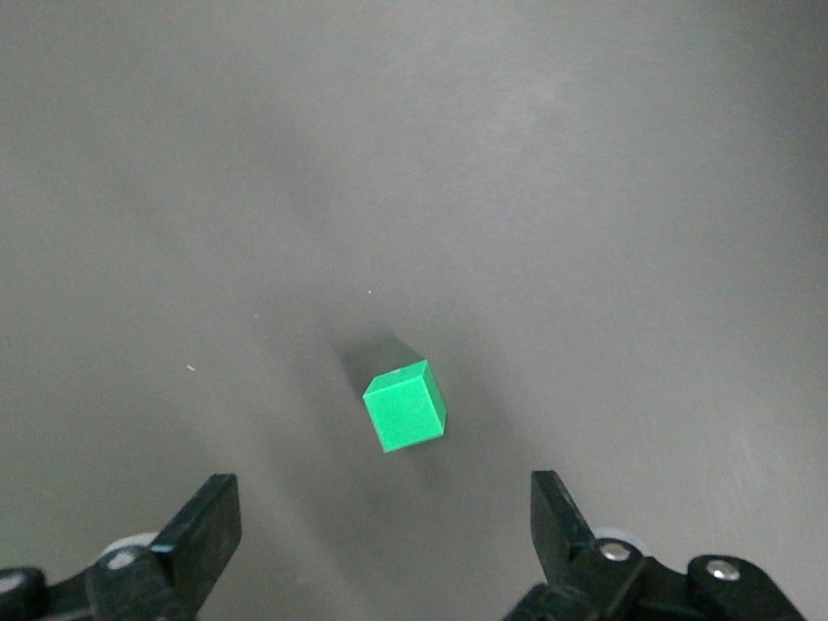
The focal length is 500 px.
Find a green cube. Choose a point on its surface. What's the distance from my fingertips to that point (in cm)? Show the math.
Where the fingertips would meet: pixel (386, 505), depth: about 16.4 cm
Green cube: pixel (404, 401), depth: about 26.9 cm
Forward = object depth - fingertip depth = 26.9 - 16.4 = 10.5 cm
Right of the fingertips: about 0.3 cm
Down from the fingertips: about -1.6 cm
Total distance = sqrt(forward^2 + right^2 + down^2) = sqrt(10.5^2 + 0.3^2 + (-1.6)^2) = 10.6 cm
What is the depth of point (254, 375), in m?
0.31
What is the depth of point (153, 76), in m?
0.28
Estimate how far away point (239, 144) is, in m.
0.29
